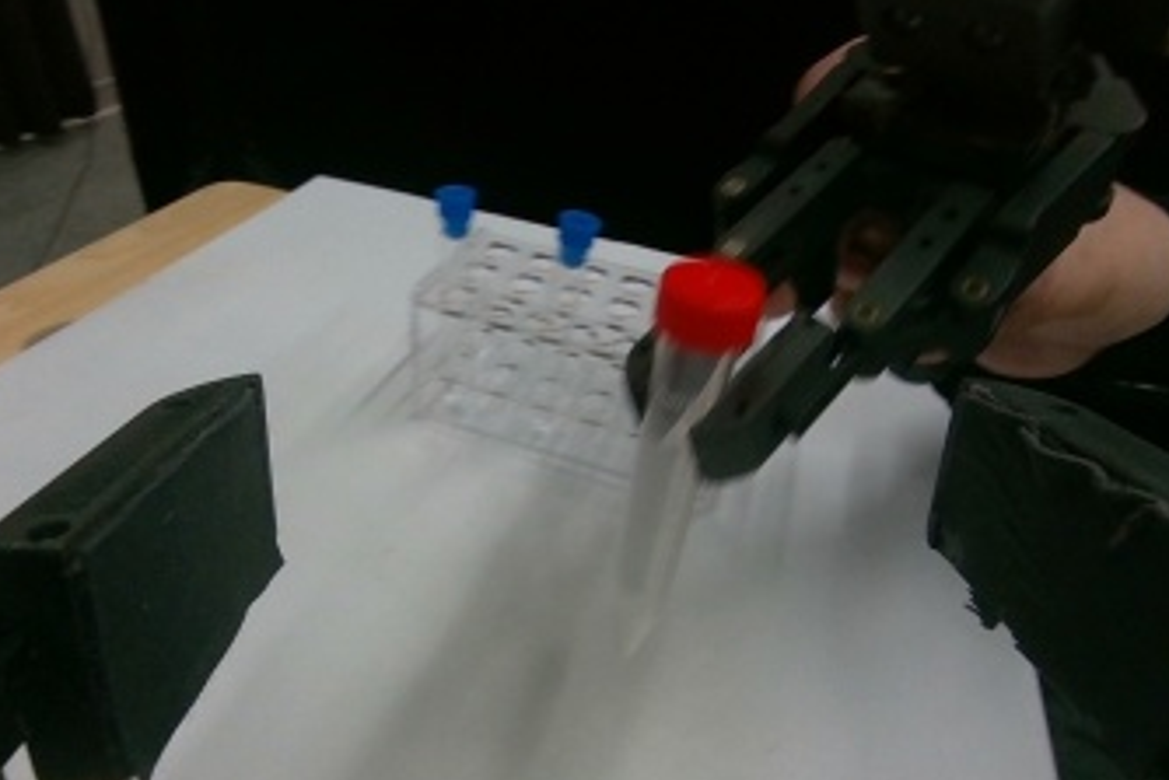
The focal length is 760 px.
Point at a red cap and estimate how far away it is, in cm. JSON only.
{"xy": [715, 288], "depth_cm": 14.9}
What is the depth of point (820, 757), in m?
0.257
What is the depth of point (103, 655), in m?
0.064
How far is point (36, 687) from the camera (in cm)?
6.4
